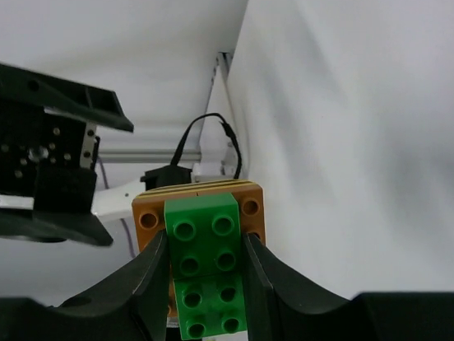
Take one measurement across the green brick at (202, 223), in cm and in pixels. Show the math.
Real size ≈ 3.5 cm
Endpoints: (199, 196), (209, 274)
Apparent size = √((209 - 199)² + (274 - 196)²) = 79 px
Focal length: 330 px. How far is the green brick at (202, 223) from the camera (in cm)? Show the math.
Depth = focal length · real size / apparent size = 330 · 3.5 / 79 = 14.6 cm
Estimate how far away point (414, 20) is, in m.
0.218
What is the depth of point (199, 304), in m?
0.142
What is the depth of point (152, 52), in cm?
72.1
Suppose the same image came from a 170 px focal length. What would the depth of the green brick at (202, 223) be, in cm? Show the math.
Depth = focal length · real size / apparent size = 170 · 3.5 / 79 = 7.5 cm
